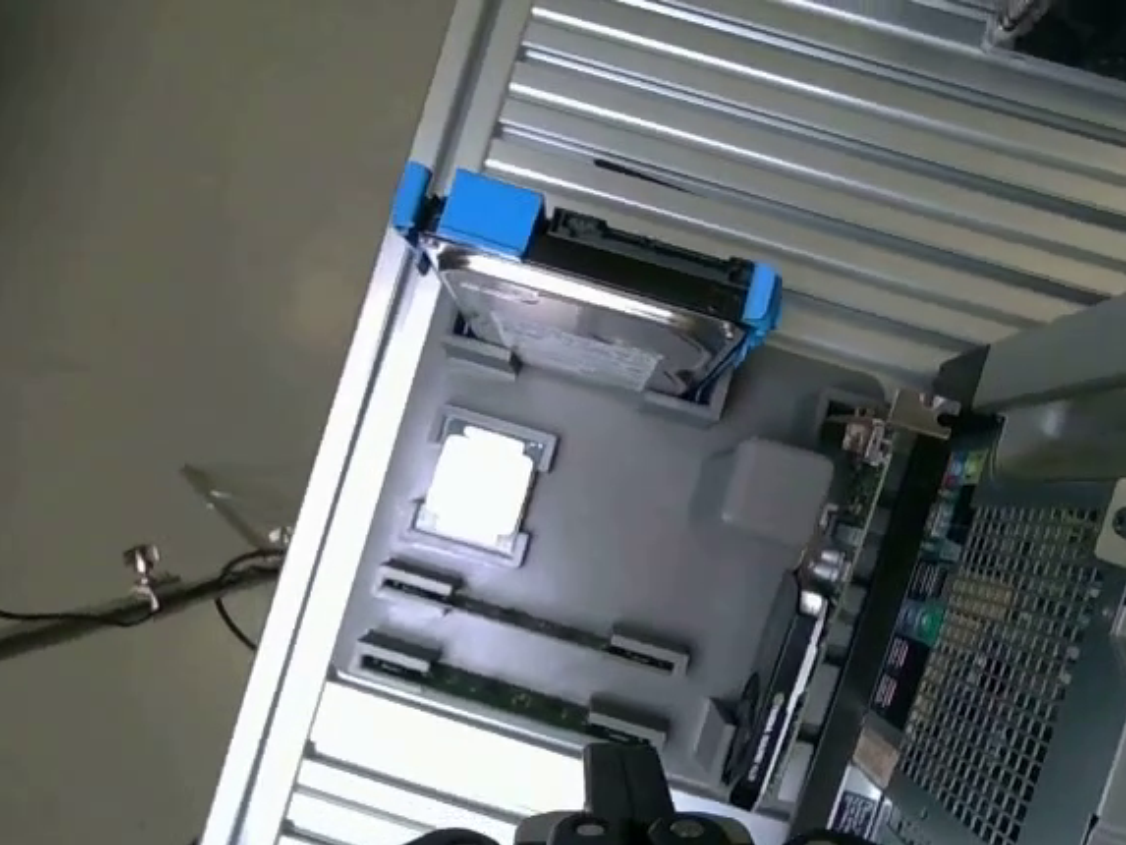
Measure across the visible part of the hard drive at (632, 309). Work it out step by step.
True size ≈ 10.5 cm
Endpoints: (414, 241), (750, 347)
Size in pixels = √((750 - 414)² + (347 - 241)²) = 352 px
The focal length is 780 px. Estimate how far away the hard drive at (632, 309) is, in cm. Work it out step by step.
Depth = focal length · true size / size in pixels = 780 · 10.5 / 352 = 23.3 cm
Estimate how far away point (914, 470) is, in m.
0.359
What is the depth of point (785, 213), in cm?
37.6
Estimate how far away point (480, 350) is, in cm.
33.0
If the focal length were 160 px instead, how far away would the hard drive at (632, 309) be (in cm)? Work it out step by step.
Depth = focal length · true size / size in pixels = 160 · 10.5 / 352 = 4.8 cm
